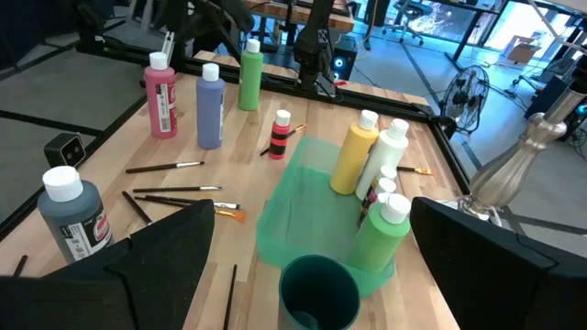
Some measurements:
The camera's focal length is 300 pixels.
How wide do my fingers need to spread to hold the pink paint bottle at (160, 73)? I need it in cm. Just about 5 cm.
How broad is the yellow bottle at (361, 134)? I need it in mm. Close to 42 mm.
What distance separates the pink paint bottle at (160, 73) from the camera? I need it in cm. Its depth is about 51 cm.
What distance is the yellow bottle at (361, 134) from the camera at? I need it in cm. About 47 cm.
